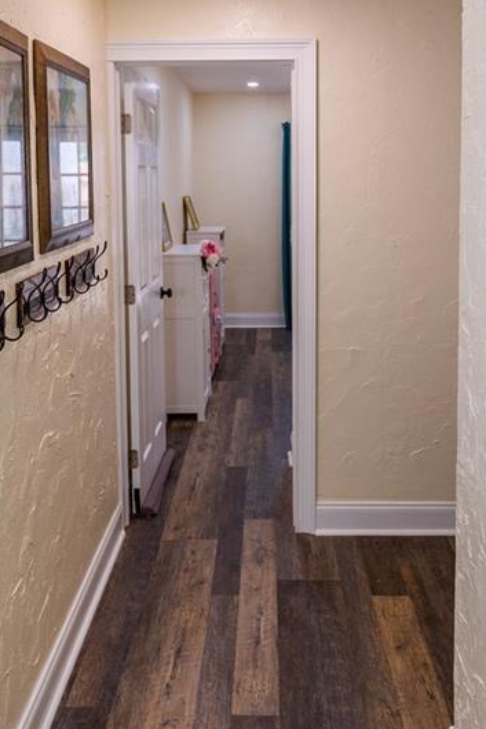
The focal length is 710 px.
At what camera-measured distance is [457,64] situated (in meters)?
2.59

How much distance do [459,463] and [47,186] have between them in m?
1.27

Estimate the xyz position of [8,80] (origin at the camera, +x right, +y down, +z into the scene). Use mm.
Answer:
(-558, -677, 1582)

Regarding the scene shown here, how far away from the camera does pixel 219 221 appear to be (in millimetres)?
6540

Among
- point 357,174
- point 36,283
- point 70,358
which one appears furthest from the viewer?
point 357,174

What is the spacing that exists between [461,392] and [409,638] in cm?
116

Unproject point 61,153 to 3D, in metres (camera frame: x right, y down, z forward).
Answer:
(-0.54, -0.63, 2.01)

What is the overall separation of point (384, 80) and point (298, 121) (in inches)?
15.0

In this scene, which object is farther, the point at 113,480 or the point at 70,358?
the point at 113,480

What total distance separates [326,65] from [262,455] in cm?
215

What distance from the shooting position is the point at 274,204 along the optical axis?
21.3 ft

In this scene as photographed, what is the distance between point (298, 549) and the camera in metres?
3.04

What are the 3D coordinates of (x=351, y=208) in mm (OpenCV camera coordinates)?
(437, -639, 2767)

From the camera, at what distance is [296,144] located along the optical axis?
2.70 metres

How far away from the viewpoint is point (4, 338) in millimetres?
1609

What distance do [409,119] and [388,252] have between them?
540 millimetres

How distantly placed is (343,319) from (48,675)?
5.18 ft

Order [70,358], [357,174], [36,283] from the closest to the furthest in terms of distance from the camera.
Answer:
[36,283] → [70,358] → [357,174]

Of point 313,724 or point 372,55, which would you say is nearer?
point 313,724

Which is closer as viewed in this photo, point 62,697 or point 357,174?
point 62,697

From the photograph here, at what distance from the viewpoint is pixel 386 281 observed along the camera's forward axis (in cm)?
284

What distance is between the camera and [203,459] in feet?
12.9

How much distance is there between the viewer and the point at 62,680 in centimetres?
228
